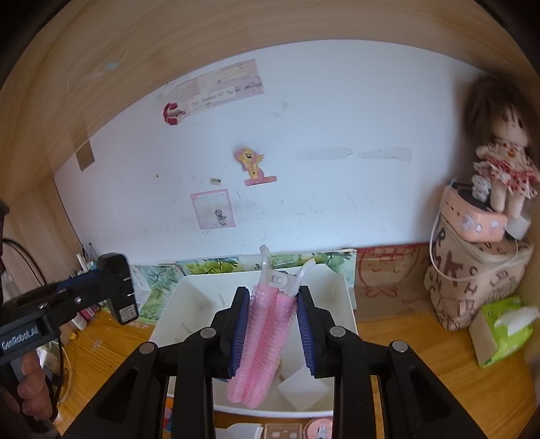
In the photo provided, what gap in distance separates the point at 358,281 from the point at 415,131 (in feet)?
0.965

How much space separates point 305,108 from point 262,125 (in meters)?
0.065

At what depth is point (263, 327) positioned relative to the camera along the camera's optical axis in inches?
4.26

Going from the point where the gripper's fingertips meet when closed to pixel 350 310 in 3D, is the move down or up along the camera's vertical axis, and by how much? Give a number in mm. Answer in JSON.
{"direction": "down", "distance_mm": 61}

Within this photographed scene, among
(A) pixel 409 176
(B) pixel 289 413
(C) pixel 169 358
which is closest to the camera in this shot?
(C) pixel 169 358

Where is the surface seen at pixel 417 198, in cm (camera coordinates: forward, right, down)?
(27.8, 23.6, -6.6)

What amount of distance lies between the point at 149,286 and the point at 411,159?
660 millimetres

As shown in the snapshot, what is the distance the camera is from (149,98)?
24.1cm

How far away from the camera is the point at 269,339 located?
0.106 m

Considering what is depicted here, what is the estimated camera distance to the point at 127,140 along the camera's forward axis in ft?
0.934

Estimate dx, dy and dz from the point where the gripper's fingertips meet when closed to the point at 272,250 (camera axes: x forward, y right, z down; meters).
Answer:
(0.242, -0.002, -0.015)

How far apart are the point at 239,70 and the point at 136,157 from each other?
0.239 meters

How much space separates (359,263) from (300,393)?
24.6 cm

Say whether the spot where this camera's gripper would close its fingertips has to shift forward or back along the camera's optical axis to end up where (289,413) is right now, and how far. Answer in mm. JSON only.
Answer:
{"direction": "forward", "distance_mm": 29}

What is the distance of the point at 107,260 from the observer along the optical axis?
12.2 centimetres

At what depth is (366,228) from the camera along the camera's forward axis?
0.322m

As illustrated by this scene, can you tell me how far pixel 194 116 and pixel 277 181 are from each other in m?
0.164

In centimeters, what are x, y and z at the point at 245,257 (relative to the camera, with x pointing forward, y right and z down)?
(38.6, -5.2, 3.5)

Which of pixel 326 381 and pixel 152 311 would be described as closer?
pixel 326 381

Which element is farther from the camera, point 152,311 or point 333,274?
point 152,311

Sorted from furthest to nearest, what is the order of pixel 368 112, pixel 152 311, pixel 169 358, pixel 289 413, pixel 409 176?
pixel 152 311 → pixel 409 176 → pixel 368 112 → pixel 289 413 → pixel 169 358

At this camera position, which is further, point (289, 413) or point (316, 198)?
point (316, 198)

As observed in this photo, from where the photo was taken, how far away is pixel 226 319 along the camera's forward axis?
0.283 ft

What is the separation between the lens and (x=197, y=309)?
410 mm

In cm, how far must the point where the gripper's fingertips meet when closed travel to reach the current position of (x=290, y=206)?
21.3

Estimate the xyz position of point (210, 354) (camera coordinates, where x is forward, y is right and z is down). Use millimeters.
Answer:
(69, -24, 44)

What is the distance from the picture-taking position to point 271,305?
0.107m
